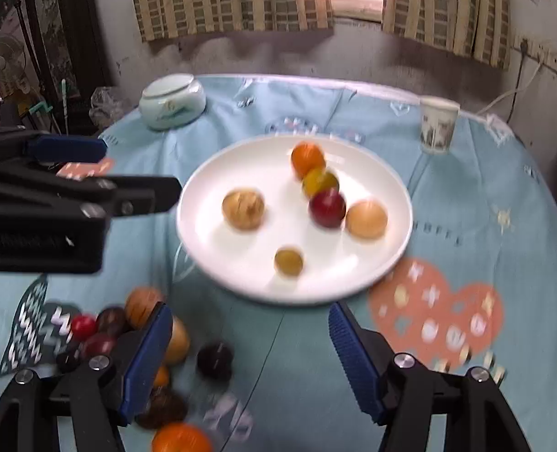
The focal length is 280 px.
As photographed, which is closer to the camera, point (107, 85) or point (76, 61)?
point (76, 61)

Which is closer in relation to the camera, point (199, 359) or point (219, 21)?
point (199, 359)

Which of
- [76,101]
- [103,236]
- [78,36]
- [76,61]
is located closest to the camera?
[103,236]

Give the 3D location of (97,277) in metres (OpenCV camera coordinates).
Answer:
(-0.206, 0.059, 0.268)

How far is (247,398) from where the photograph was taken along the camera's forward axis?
7.44 inches

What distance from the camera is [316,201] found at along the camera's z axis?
282 mm

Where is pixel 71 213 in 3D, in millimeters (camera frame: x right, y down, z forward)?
(-55, -4, 60)

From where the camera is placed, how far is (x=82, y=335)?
0.204 meters

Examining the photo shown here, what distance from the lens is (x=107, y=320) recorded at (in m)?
0.216

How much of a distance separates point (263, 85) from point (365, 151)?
1.229ft

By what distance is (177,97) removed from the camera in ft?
1.487

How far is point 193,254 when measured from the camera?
246 millimetres

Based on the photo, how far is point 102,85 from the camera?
1.246 m

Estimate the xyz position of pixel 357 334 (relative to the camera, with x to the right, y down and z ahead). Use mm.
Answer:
(27, 36, 86)

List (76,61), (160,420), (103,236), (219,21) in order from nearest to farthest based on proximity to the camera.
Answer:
(103,236)
(160,420)
(219,21)
(76,61)

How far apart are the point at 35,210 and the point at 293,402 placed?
208mm

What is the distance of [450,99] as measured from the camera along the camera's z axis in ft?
2.850

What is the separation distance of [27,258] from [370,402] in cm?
10.5

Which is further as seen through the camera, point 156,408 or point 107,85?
point 107,85

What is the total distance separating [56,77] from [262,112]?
1.624 m

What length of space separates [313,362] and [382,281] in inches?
3.97

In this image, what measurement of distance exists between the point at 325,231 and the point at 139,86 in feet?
5.009

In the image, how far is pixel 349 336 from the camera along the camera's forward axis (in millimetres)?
88
